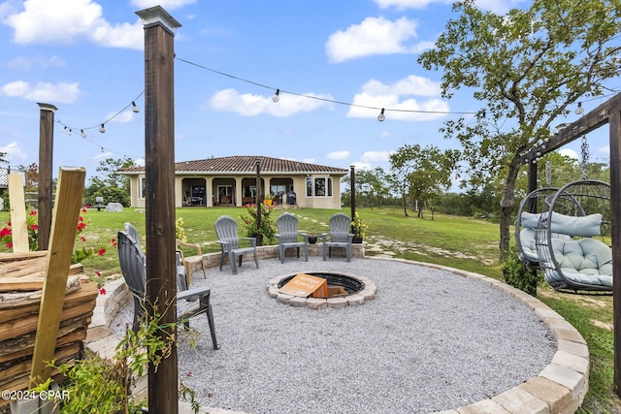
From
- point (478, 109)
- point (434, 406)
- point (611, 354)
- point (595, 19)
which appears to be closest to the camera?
point (434, 406)

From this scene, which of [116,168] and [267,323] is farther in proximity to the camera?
[116,168]

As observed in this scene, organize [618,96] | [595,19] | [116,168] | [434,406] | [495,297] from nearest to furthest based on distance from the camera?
[434,406] → [618,96] → [495,297] → [595,19] → [116,168]

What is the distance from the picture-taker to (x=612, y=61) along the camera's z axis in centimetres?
557

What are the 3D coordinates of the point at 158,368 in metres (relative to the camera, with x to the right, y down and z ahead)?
(-0.70, 0.75, 1.38)

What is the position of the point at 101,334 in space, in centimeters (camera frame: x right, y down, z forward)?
(-159, 98, 228)

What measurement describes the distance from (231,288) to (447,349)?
2925mm

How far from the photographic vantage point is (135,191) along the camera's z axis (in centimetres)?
1834

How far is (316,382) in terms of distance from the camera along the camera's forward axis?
2.13 metres

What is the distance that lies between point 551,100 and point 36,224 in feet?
29.7

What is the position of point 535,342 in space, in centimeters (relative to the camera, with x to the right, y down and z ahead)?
(205, 124, 273)

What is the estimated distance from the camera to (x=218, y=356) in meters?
2.50

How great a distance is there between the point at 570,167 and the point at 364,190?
47.1ft

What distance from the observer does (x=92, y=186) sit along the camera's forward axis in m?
24.3

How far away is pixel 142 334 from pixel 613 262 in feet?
10.4

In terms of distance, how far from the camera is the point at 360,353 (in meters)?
2.54

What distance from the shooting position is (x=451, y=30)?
662 cm

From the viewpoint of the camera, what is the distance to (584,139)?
332 cm

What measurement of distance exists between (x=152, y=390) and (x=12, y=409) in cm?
53

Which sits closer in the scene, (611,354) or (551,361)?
(551,361)

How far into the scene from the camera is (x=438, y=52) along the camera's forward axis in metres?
6.81

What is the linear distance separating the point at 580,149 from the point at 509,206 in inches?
123
